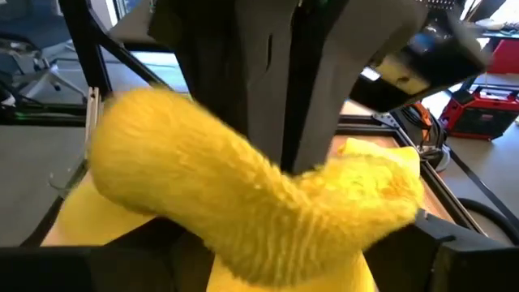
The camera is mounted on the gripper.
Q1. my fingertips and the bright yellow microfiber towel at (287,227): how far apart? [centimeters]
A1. I'd put it at 5.2 cm.

